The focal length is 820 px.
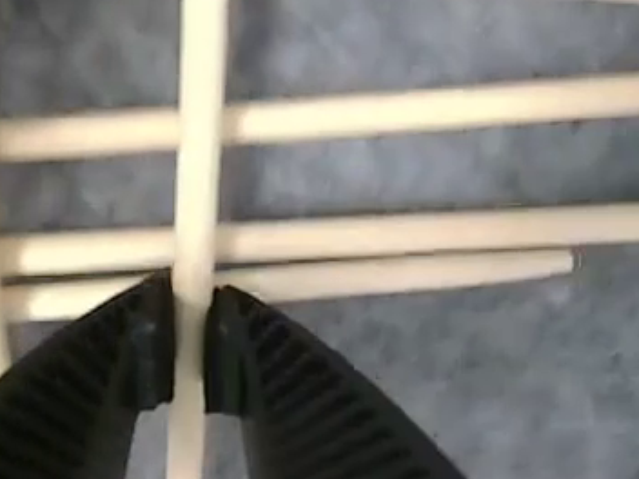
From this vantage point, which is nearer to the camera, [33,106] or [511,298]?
[33,106]

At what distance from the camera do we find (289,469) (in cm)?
9.5

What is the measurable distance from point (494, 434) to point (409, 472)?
0.199ft

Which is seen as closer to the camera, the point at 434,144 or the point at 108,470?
the point at 108,470

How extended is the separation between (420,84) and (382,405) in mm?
46

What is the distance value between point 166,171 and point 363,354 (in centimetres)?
4.6

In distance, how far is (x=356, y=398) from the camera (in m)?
0.102

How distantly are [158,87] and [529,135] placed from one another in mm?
55

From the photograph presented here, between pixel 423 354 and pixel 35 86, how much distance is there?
0.075m

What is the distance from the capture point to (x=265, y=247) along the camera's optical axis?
0.121 meters

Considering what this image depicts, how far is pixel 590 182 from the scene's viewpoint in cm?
12.9

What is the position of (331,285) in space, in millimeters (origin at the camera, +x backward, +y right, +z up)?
(-128, 2, -7)

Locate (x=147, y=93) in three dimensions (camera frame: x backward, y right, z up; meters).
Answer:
(-0.112, -0.024, 0.020)

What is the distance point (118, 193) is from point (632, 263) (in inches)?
3.23

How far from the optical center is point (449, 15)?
0.374ft

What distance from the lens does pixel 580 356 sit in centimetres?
14.4

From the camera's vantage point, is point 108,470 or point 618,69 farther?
point 618,69

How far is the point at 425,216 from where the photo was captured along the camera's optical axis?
124mm

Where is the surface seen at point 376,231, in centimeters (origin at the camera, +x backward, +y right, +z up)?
(-12.3, 0.8, 0.1)

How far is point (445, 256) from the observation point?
12.9cm

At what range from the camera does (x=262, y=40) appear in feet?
0.366
